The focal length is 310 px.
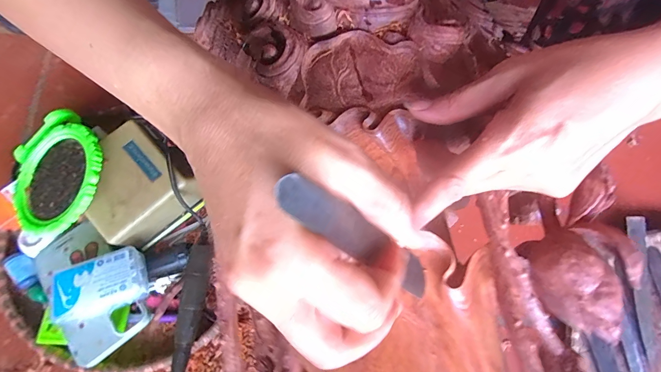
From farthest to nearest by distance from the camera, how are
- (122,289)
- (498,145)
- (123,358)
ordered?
1. (123,358)
2. (122,289)
3. (498,145)

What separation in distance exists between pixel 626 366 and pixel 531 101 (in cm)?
44.8

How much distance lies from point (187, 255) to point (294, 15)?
0.302 m

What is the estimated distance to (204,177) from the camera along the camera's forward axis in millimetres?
126

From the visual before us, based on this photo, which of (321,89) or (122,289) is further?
(122,289)

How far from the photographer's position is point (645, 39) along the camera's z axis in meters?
0.151

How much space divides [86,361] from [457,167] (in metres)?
0.410

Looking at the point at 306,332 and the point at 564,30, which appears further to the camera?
the point at 564,30

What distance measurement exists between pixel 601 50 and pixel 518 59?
0.035 m

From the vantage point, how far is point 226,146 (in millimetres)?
118

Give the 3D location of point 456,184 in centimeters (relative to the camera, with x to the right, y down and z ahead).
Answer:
(6.5, -0.1, 16.1)

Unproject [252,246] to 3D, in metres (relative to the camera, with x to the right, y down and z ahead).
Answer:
(-0.027, 0.021, 0.109)

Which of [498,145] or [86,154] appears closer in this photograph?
[498,145]

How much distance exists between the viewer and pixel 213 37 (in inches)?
10.82

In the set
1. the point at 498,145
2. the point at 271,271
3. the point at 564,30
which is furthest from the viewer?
the point at 564,30

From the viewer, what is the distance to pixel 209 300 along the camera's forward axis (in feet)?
1.303

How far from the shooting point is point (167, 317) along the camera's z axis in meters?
0.385

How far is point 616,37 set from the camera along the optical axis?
6.09 inches

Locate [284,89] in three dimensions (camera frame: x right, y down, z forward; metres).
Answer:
(-0.034, -0.071, 0.233)

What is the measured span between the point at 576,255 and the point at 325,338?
0.159 meters

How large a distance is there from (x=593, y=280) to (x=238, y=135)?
8.20 inches

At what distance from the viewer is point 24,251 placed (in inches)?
15.10

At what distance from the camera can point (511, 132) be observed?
0.154 metres
